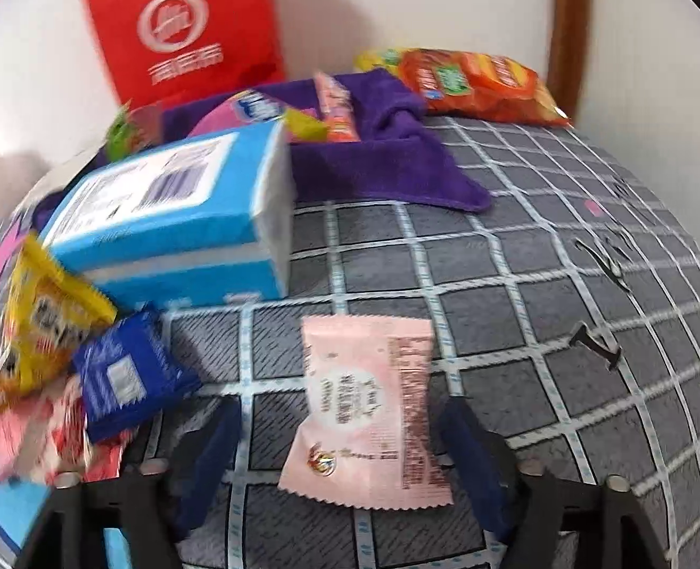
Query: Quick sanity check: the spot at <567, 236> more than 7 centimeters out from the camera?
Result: Yes
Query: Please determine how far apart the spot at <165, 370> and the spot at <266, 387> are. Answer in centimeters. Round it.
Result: 4 centimeters
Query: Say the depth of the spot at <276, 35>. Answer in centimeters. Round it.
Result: 32 centimeters
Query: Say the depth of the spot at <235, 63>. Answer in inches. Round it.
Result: 12 inches
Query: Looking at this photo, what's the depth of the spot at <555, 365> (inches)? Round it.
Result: 5 inches
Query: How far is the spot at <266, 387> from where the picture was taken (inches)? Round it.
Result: 5 inches
